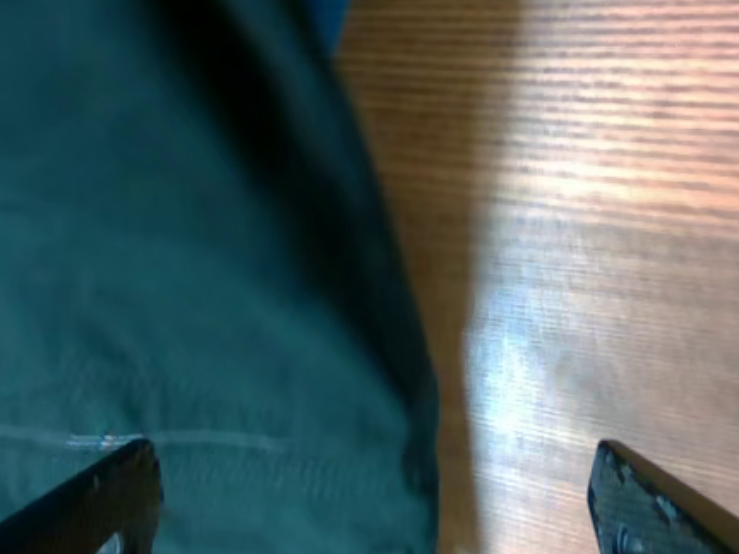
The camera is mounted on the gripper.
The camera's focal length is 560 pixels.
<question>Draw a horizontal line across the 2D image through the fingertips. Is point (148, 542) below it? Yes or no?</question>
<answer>Yes</answer>
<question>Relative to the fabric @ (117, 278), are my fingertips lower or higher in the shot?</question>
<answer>Lower</answer>
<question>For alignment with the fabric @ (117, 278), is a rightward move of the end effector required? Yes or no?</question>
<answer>No</answer>
